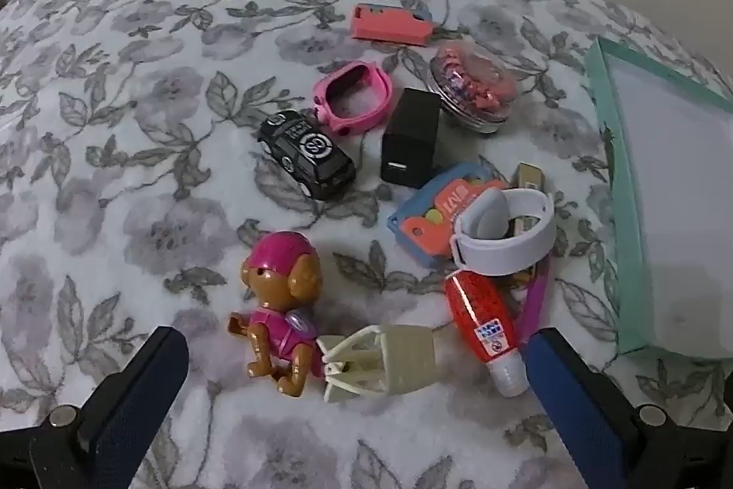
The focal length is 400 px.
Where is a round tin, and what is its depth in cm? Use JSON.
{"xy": [470, 85], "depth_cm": 24.9}
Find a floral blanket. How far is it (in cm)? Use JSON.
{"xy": [31, 160], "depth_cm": 25.6}
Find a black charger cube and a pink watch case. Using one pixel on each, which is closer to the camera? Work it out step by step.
Black charger cube: pixel (412, 137), depth: about 22.1 cm
Pink watch case: pixel (353, 95), depth: about 29.2 cm
Compare the depths: 22.1 < 29.2
Answer: black charger cube
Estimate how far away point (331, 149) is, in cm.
23.4
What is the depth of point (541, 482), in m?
0.170
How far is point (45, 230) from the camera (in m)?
0.228
